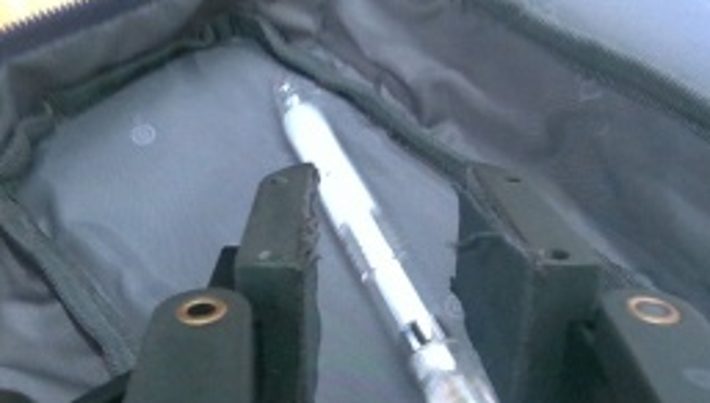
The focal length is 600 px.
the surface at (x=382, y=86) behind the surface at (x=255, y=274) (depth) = 10 centimeters.
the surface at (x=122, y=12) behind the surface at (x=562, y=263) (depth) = 8 centimeters.
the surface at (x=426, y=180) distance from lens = 16 centimeters.
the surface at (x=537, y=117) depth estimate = 16 centimeters.
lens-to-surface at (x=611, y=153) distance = 15 centimeters.
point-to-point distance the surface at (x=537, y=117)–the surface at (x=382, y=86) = 5 centimeters.
